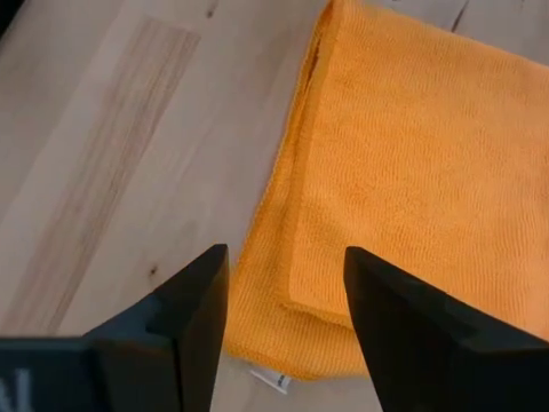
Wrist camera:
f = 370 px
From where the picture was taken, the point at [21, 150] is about 7.0 inches away.
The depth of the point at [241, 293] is 7.0 inches.
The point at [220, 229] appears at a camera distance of 7.4 inches.
